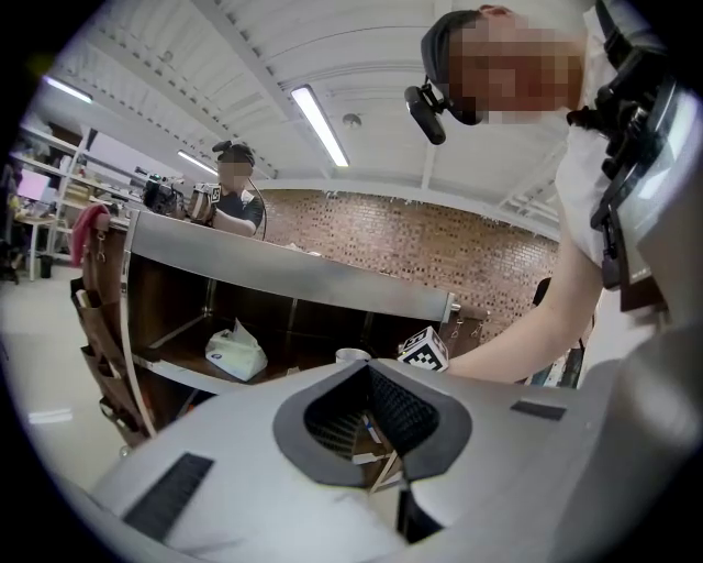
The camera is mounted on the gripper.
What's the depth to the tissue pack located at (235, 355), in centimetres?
31.9 centimetres
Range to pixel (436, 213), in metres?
2.287 metres
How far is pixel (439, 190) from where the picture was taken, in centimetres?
227.7 centimetres
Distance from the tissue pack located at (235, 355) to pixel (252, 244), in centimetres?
27.9 centimetres
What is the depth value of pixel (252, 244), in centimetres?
23.8 centimetres
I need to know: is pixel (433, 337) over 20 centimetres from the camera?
yes
